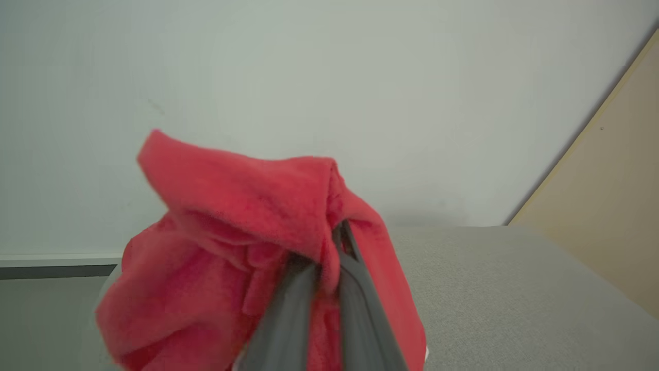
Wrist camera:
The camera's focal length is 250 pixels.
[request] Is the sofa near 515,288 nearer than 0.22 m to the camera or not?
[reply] No
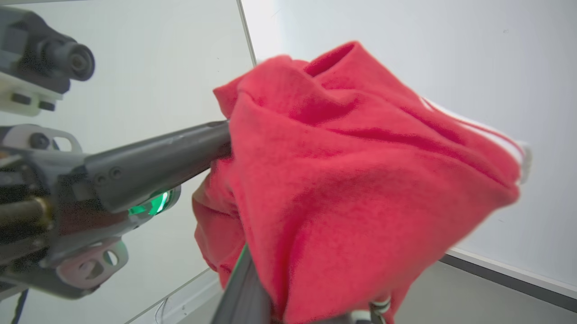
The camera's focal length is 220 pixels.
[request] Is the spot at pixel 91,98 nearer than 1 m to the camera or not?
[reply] Yes
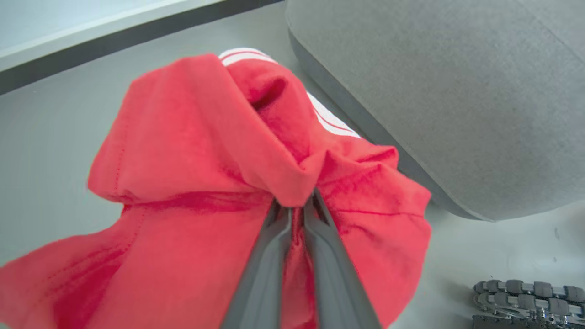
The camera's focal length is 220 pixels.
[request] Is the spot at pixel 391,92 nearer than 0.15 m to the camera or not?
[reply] No
